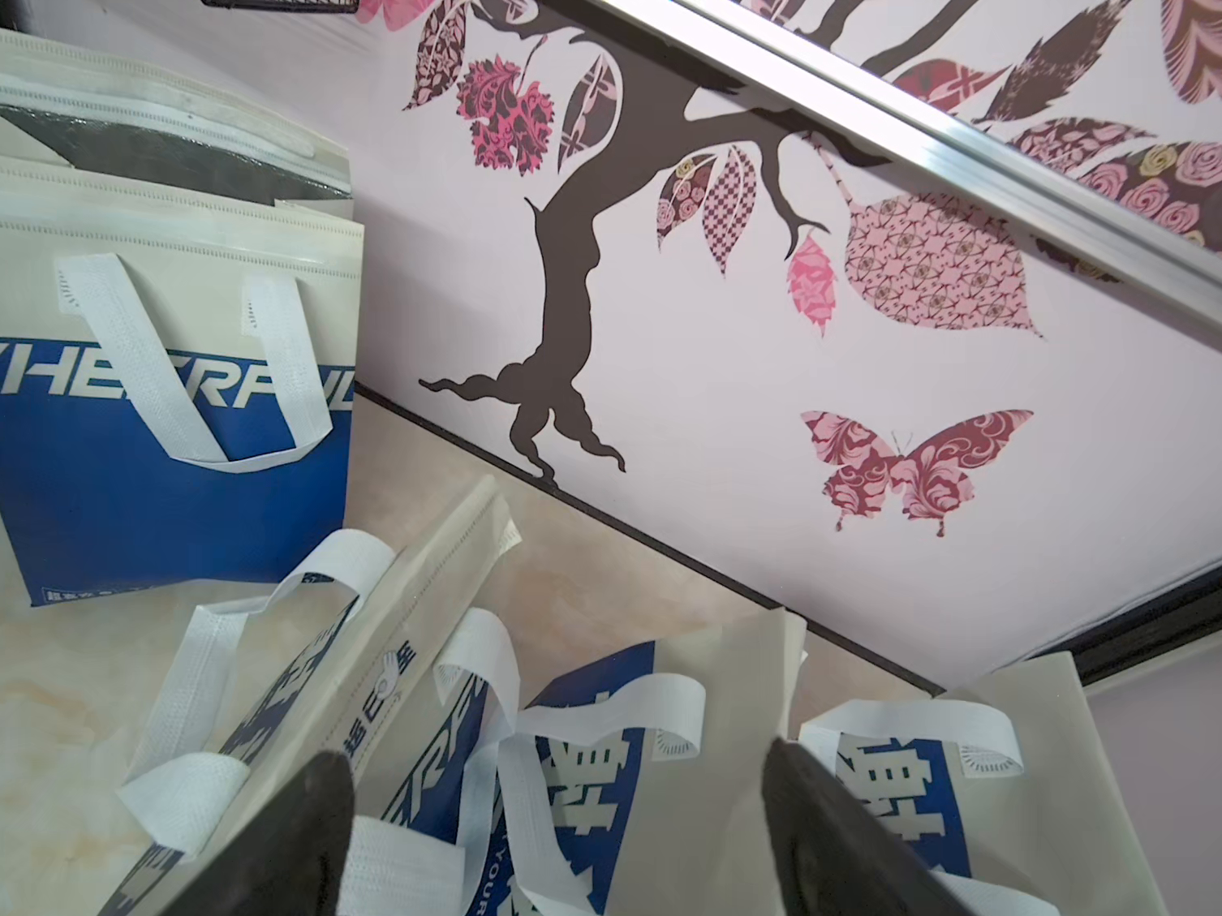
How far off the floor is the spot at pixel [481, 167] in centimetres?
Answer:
26.3 centimetres
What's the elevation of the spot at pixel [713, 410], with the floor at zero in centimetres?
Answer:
16.4 centimetres
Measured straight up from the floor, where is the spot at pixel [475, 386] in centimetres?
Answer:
5.3 centimetres
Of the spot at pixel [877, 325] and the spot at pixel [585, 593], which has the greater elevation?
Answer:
the spot at pixel [877, 325]
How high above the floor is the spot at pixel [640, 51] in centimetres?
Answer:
38.5 centimetres
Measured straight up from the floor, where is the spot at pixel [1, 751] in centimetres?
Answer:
0.0 centimetres
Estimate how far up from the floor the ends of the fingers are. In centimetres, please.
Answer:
35.4 centimetres
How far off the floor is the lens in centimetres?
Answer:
45.2 centimetres
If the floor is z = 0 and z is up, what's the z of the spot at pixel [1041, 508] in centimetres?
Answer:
23.4 centimetres
